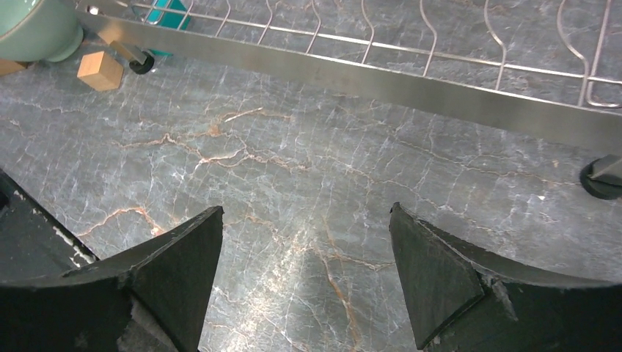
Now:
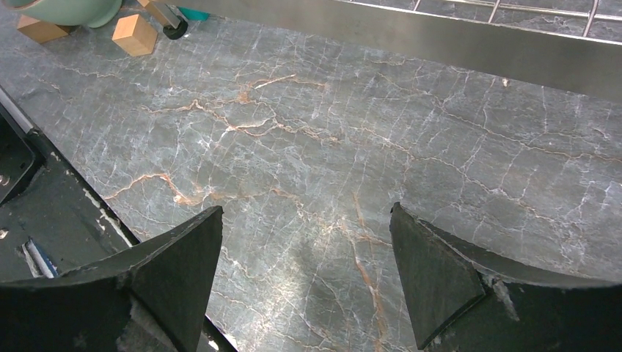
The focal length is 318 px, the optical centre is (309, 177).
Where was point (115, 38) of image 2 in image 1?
[81, 75]
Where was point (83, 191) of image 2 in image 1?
[54, 229]
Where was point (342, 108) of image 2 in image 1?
[307, 138]
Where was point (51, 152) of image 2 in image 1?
[14, 191]
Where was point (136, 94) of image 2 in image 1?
[104, 129]
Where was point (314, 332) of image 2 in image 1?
[295, 347]
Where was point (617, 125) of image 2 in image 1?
[533, 146]
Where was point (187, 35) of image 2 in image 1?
[154, 70]
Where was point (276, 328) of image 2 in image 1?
[260, 347]
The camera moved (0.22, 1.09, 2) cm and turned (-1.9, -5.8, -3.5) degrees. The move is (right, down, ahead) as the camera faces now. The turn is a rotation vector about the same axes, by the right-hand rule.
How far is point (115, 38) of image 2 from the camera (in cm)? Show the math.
Same point in image 1: (81, 75)
Lens distortion: small
Without the rotation = (81, 75) rotated by (1.9, 5.8, 3.5) degrees = (131, 58)
Shift in y = 58 - 38 = 20 px
Pixels from centre = 58 - 177 = -119 px
Depth = (focal length × move down - pixels from centre × move ahead) / shift = (318 × 1.09 - (-119) × 2) / 20 = (346.62 - (-238)) / 20 = 584.62 / 20 = 29.2 cm
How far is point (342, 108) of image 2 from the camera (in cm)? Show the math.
Same point in image 1: (307, 138)
Lens distortion: small
Without the rotation = (307, 138) rotated by (1.9, 5.8, 3.5) degrees = (342, 128)
Shift in y = 128 - 108 = 20 px
Pixels from centre = 128 - 177 = -49 px
Depth = (focal length × move down - pixels from centre × move ahead) / shift = (318 × 1.09 - (-49) × 2) / 20 = (346.62 - (-98)) / 20 = 444.62 / 20 = 22.2 cm
